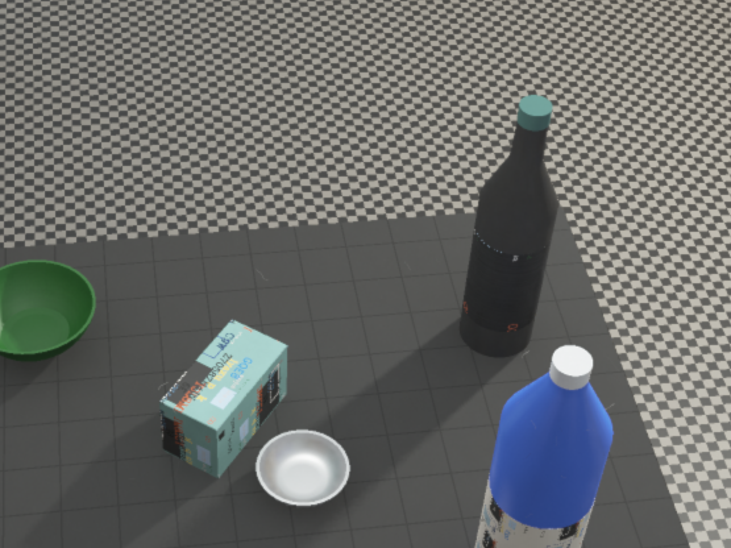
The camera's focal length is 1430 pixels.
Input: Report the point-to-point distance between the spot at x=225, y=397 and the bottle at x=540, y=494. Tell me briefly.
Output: 0.3 m
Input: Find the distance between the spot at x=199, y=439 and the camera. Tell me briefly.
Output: Estimated at 1.3 m.
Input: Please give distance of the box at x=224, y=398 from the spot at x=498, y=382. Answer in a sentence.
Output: I get 0.3 m.
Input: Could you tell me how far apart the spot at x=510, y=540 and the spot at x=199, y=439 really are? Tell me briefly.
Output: About 0.3 m, straight-line.
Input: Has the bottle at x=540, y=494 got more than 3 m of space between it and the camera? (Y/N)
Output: N.
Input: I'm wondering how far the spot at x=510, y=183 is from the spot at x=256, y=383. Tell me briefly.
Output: Somewhere around 0.3 m.
